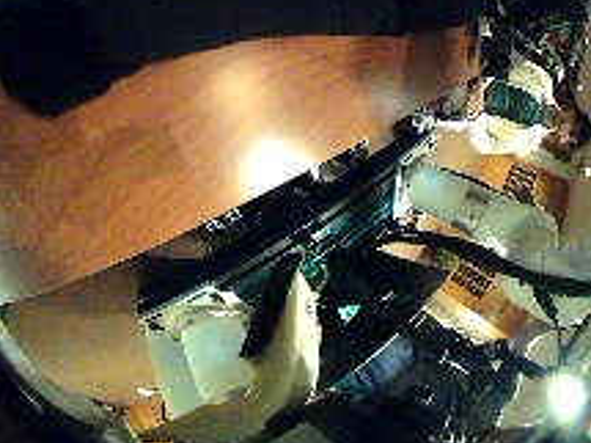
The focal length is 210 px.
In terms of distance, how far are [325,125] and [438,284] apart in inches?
15.06

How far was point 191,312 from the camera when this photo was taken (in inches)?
10.72

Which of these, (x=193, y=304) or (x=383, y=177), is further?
(x=383, y=177)

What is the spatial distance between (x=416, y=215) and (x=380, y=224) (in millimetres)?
99

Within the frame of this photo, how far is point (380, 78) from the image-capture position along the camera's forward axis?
14.7 centimetres

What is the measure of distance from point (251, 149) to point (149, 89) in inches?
2.87

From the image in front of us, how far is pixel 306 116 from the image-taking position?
0.136 m

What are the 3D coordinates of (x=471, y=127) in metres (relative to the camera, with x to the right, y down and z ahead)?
(0.929, -0.404, 0.788)

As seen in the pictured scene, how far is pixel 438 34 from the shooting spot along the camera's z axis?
0.486 ft

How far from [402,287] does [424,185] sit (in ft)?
0.689

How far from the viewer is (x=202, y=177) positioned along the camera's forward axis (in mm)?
126

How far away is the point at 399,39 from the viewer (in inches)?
5.09

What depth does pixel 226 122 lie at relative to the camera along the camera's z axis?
0.367 ft

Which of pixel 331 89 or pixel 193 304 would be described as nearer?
pixel 331 89

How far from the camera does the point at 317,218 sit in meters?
0.306

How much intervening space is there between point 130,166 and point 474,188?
45.0 centimetres

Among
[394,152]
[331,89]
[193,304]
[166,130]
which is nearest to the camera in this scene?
[166,130]

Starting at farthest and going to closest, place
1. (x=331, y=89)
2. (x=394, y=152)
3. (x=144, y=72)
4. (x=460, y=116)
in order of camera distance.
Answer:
(x=460, y=116)
(x=394, y=152)
(x=331, y=89)
(x=144, y=72)

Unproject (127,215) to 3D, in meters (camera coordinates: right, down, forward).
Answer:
(-0.107, 0.005, 0.116)

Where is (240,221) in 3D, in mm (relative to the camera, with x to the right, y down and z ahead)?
(-75, 2, 292)

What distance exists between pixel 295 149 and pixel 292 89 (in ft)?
0.150

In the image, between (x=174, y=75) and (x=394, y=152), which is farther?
(x=394, y=152)

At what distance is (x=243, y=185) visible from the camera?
146 mm
